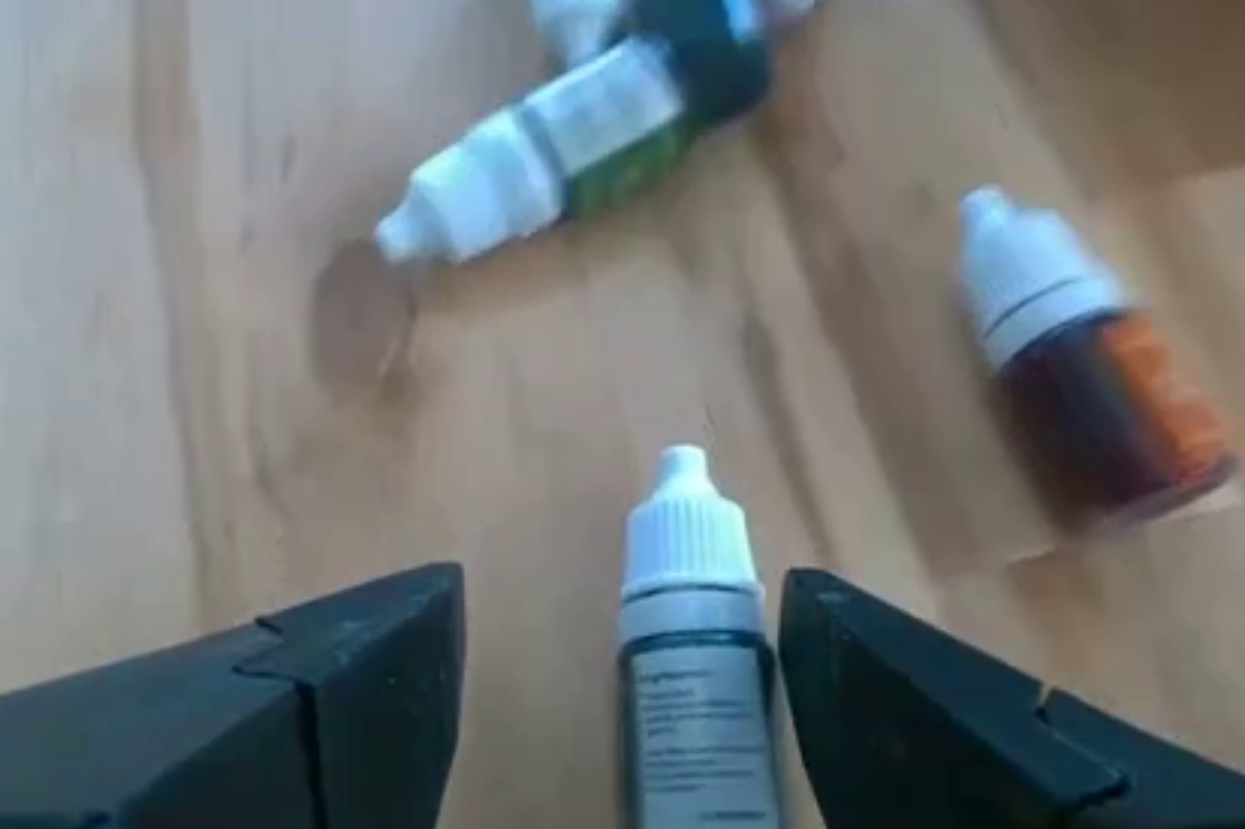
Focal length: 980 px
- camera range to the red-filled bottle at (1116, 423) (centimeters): 12
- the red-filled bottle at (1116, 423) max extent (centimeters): 5
